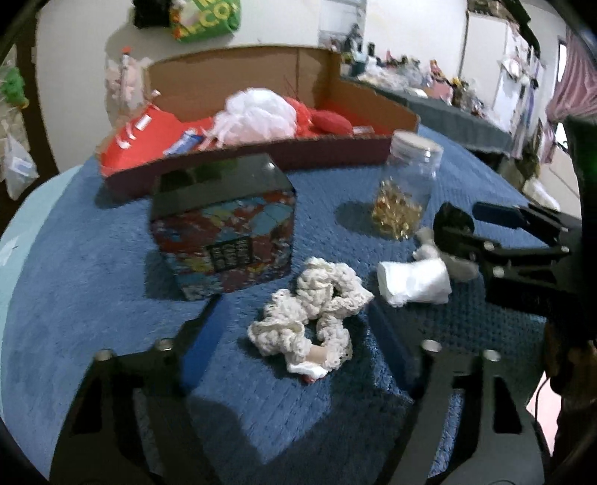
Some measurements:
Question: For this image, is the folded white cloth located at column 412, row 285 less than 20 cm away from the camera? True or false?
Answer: True

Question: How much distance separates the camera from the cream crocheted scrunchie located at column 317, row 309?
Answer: 0.115 m

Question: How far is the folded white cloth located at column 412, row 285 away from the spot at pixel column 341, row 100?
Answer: 0.380 m

